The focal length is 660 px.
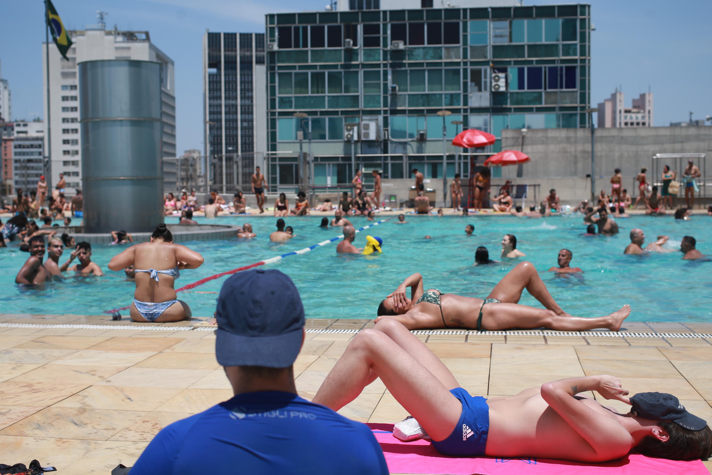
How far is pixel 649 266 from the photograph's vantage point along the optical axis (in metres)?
13.2

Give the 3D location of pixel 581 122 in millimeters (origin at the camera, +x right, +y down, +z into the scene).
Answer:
(12637, -6459, 37438)

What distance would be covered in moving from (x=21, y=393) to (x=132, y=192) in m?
11.7

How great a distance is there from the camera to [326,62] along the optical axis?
38479 millimetres

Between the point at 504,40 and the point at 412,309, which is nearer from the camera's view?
the point at 412,309

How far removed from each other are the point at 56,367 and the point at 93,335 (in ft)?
4.29

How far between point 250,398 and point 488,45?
38482 mm

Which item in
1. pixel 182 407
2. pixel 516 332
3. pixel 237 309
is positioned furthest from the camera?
pixel 516 332

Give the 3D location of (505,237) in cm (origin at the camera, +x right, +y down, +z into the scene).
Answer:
(258, 0, 1149)

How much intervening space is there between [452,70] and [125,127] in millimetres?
26064

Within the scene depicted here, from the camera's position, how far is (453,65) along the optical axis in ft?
125

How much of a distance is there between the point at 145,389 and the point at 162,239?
3717 mm

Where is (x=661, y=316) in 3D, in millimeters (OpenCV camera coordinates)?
(4145, 1067, 9088)

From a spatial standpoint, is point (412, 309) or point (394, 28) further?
point (394, 28)

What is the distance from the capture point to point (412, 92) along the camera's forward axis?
38356 mm

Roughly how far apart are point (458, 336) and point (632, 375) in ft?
6.19

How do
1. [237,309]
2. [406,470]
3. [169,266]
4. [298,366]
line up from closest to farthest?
[237,309] → [406,470] → [298,366] → [169,266]

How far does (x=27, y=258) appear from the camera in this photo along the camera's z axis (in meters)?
14.9

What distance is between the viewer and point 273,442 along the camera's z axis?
1513mm

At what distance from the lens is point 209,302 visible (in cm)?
1010

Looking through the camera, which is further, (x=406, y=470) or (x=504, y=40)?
(x=504, y=40)

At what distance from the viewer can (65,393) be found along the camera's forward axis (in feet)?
14.6

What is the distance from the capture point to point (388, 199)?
31.8 m
